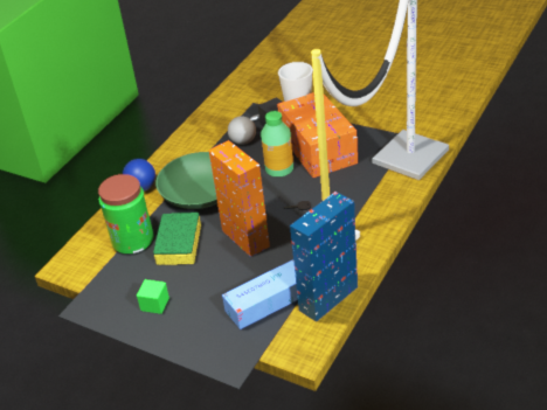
The camera is separated from the jar located at (125, 214) by 148 centimeters.
The camera is separated from the box located at (262, 296) by 138 centimeters.
The camera is separated from the cup located at (296, 80) by 174 centimeters.
The camera is separated from the ball located at (241, 130) by 173 centimeters.
